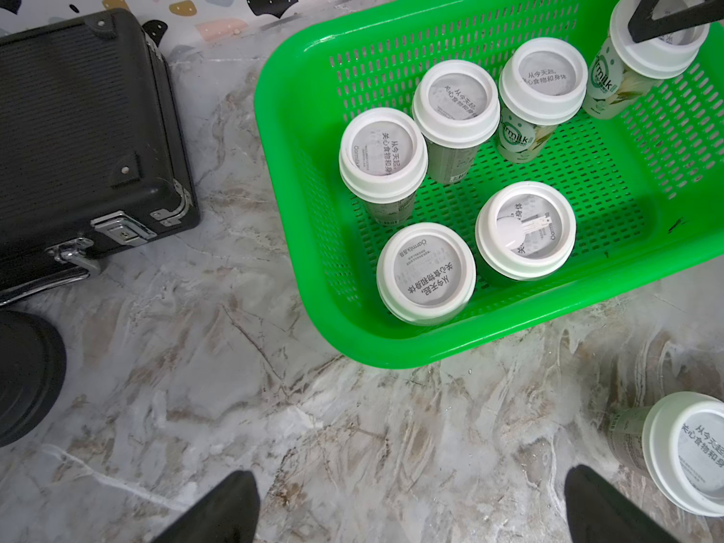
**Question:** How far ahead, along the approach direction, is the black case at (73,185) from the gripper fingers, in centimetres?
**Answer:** That'd be 21.2 centimetres.

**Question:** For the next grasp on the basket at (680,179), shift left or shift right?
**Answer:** Hmm, right.

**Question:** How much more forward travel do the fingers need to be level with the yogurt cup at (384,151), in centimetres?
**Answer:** Still 20.7 centimetres.

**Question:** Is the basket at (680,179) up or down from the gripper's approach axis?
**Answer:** It's up.

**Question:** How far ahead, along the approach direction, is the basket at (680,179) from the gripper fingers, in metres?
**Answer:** Something like 0.247 metres.

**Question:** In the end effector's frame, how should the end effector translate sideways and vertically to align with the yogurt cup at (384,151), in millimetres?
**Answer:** You'd move 19 millimetres left and 70 millimetres up.

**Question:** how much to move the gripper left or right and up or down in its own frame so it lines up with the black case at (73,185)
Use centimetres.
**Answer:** You'd move 27.3 centimetres left and 4.6 centimetres up.

